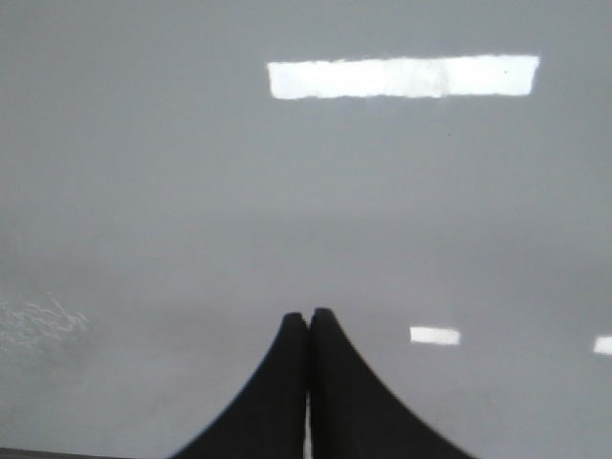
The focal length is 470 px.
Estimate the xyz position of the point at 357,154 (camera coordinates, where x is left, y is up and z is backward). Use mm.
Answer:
(-33, 45, -326)

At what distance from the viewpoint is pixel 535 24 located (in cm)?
32.4

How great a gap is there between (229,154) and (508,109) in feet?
0.638

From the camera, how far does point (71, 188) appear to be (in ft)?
1.113

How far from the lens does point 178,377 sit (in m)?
0.318

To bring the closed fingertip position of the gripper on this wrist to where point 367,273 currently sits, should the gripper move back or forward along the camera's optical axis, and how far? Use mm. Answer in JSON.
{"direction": "forward", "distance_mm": 200}

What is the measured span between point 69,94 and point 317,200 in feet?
0.651

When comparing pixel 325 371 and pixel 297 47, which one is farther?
pixel 297 47

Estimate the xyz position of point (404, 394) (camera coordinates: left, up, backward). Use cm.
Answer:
(-6.2, -11.4, -30.7)

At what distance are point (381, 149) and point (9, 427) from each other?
319 millimetres

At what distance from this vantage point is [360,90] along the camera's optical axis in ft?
1.081

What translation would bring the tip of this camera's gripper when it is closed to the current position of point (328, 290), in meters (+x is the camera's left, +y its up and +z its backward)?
(-0.012, -0.016, -0.200)

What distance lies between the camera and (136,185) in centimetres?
33.6

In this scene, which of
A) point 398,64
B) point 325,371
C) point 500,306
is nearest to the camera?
point 325,371

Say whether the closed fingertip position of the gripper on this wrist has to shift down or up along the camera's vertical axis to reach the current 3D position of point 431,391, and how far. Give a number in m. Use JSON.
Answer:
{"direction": "down", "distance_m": 0.080}

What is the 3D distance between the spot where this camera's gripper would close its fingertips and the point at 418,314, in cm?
20.9

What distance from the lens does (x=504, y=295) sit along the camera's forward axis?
0.309 m

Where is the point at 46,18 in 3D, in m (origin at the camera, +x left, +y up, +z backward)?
(0.195, 0.149, -0.350)

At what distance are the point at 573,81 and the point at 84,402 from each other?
396 mm

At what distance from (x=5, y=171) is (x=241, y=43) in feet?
0.643

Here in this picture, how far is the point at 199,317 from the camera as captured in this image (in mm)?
322

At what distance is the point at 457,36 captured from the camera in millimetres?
328

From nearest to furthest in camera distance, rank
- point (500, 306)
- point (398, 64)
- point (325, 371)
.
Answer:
point (325, 371) → point (500, 306) → point (398, 64)

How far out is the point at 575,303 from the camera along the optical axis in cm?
30.6

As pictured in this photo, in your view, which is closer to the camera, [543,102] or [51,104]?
[543,102]

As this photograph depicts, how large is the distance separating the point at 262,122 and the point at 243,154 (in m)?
0.026
